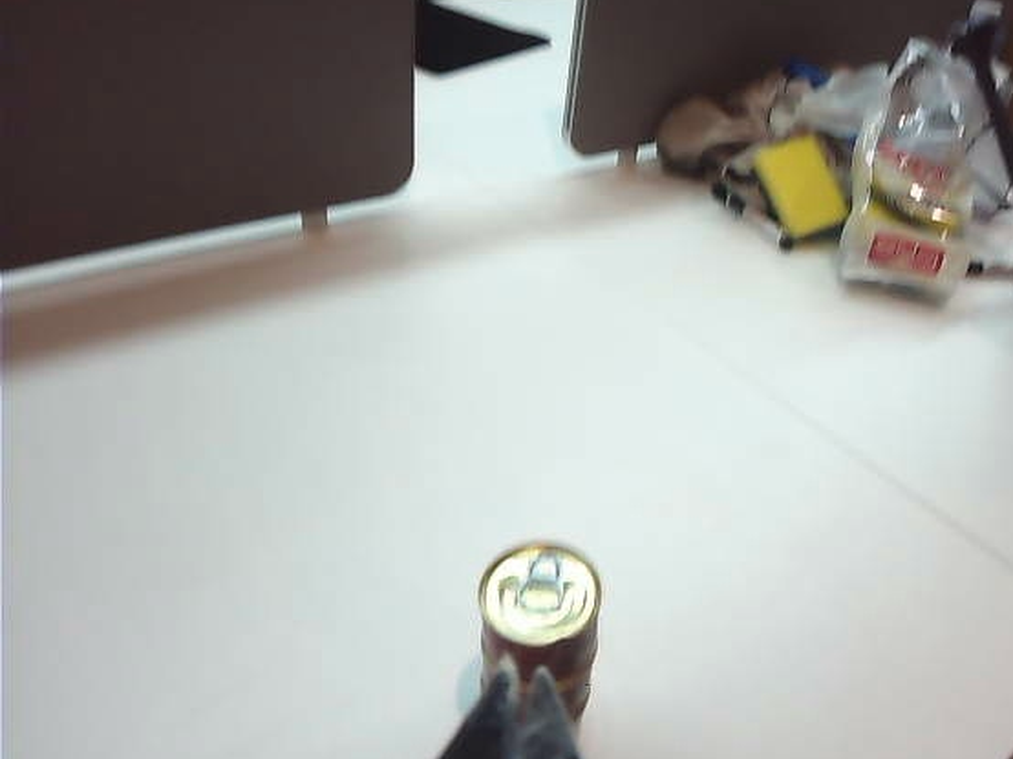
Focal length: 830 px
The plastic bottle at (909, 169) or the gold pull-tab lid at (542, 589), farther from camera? Looks like the plastic bottle.
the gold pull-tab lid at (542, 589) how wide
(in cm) Maybe 5.2 centimetres.
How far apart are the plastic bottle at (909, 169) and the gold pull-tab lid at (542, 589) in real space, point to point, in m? approx 0.673 metres
